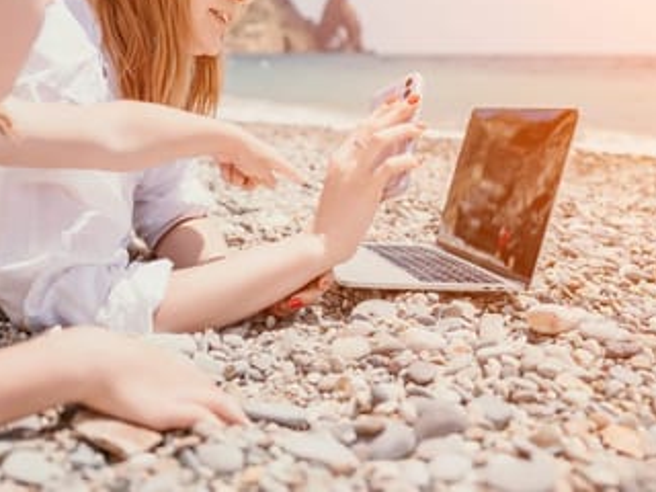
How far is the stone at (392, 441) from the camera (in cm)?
68.4
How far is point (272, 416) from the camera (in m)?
0.738
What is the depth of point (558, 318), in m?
0.949
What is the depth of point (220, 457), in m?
0.644
